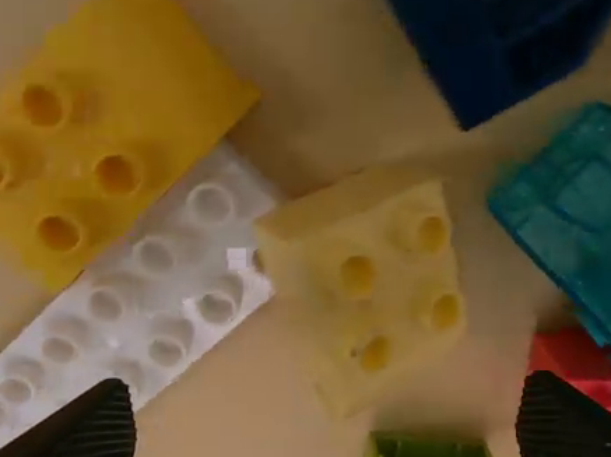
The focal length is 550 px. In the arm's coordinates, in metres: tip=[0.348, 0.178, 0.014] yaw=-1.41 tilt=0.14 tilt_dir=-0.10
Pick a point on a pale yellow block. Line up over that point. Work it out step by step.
Pale yellow block: at (358, 288)
Where the gripper would land: (325, 366)
Error right in the picture ≈ 0.006 m
Error up in the picture ≈ 0.015 m
Picture right, in the arm's axes = (cos(yaw), sin(yaw)) = (cos(-1.41), sin(-1.41)) = (0.160, -0.987)
Picture up, in the arm's axes = (-sin(yaw), cos(yaw)) = (0.987, 0.160)
Move = error right × picture right + error up × picture up = 0.006 × (0.160, -0.987) + 0.015 × (0.987, 0.160) = (0.016, -0.004) m
New position = tip + move = (0.348, 0.178) + (0.016, -0.004) = (0.364, 0.174) m
Distance to move = √(0.016² + (-0.004)²) = 0.016 m
Lined up before moving (within 0.02 m)? 0.016 < 0.02, so yes
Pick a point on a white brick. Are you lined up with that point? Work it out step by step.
White brick: at (133, 302)
Where the gripper would land: (325, 366)
Error right in the picture ≈ -0.043 m
Error up in the picture ≈ 0.005 m
Picture right, in the arm's axes = (cos(yaw), sin(yaw)) = (cos(-1.41), sin(-1.41)) = (0.160, -0.987)
Picture up, in the arm's axes = (-sin(yaw), cos(yaw)) = (0.987, 0.160)
Move = error right × picture right + error up × picture up = -0.043 × (0.160, -0.987) + 0.005 × (0.987, 0.160) = (-0.002, 0.043) m
New position = tip + move = (0.348, 0.178) + (-0.002, 0.043) = (0.346, 0.221) m
Distance to move = √((-0.002)² + 0.043²) = 0.043 m
Lined up (within 0.02 m)? 0.043 ≥ 0.02, so no
